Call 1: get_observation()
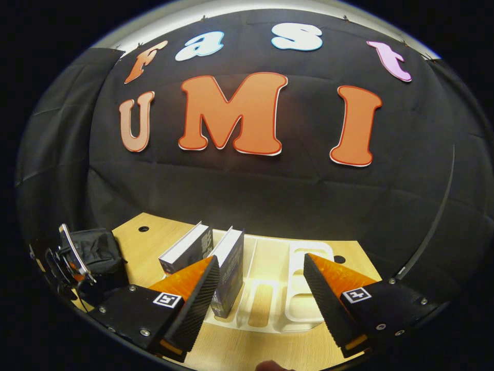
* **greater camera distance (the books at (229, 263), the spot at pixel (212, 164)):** the spot at pixel (212, 164)
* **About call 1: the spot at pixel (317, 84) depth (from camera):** 36 cm
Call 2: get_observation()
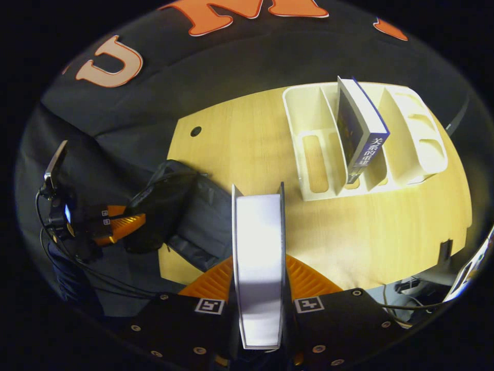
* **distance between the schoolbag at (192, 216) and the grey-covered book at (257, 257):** 43 cm
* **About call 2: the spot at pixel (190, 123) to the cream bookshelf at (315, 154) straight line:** 57 cm
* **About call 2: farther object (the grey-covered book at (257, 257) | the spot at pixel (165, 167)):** the spot at pixel (165, 167)
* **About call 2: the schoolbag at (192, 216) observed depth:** 49 cm
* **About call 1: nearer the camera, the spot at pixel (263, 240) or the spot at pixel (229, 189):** the spot at pixel (263, 240)
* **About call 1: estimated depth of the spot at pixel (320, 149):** 44 cm
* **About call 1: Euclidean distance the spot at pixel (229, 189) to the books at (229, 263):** 35 cm
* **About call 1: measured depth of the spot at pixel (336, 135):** 41 cm
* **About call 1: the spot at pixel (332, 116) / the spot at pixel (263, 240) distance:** 42 cm
